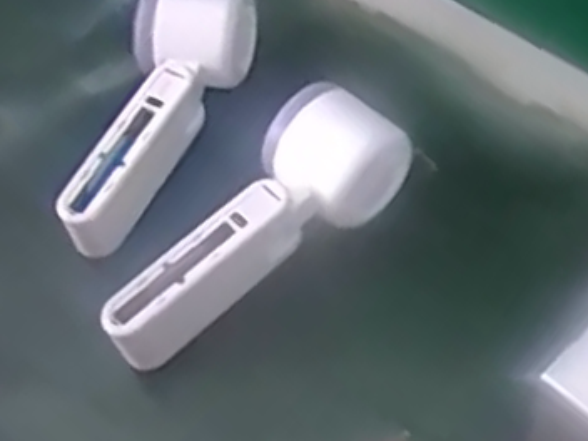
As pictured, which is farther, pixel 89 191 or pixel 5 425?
pixel 5 425

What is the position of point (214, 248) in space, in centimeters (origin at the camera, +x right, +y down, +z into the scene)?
(-3.5, 1.2, 47.1)

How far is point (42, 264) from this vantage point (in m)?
0.577

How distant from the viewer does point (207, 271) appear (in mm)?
473

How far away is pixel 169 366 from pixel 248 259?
6.1 centimetres

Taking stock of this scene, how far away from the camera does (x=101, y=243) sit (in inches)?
20.08

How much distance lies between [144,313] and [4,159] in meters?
0.138

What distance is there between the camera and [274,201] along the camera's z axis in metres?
0.478

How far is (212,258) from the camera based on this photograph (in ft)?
1.547

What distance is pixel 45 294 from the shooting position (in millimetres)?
585

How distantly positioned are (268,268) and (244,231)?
2.9 cm

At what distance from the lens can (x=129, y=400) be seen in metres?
0.489

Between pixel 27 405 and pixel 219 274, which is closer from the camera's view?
pixel 219 274

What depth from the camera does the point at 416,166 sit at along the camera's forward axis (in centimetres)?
53.1

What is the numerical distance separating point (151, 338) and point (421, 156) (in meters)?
0.166

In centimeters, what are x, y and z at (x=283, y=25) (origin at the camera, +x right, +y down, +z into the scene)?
(-0.6, -11.5, 61.2)

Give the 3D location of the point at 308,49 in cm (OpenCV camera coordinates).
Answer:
(0.8, -10.1, 61.2)

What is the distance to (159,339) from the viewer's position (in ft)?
1.561

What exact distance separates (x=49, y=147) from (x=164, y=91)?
0.267ft

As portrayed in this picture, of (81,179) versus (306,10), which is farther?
(306,10)

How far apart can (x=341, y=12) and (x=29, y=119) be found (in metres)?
0.185
